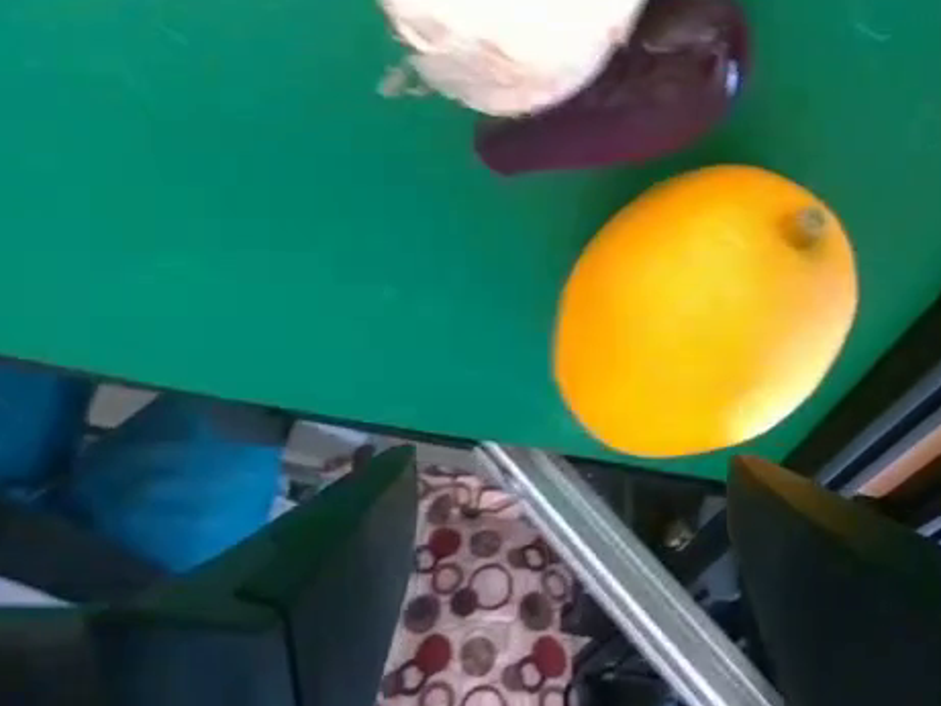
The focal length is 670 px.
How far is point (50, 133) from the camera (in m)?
0.157
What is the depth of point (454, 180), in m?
0.157
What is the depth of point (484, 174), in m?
0.155
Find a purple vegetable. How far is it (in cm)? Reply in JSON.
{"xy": [658, 98], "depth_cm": 11.2}
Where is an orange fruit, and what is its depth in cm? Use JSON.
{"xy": [711, 288], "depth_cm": 12.2}
